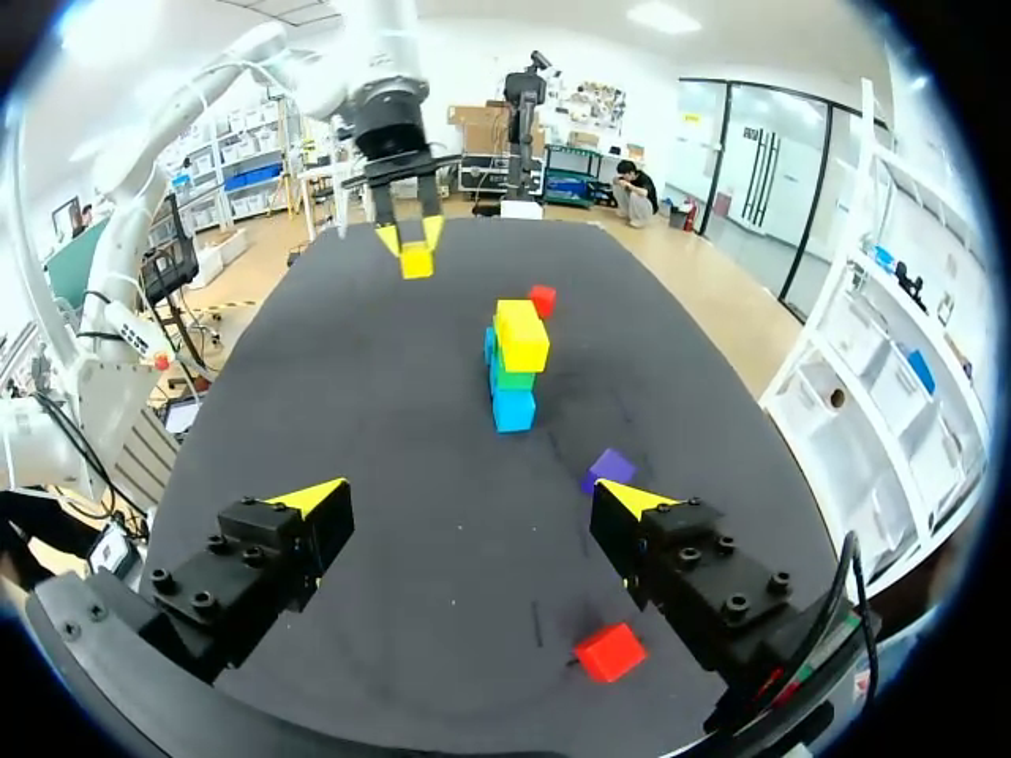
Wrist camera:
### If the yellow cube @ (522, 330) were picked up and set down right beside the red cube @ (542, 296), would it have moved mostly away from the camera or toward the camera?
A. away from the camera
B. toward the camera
A. away from the camera

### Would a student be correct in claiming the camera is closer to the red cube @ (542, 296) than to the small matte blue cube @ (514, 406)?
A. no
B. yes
A. no

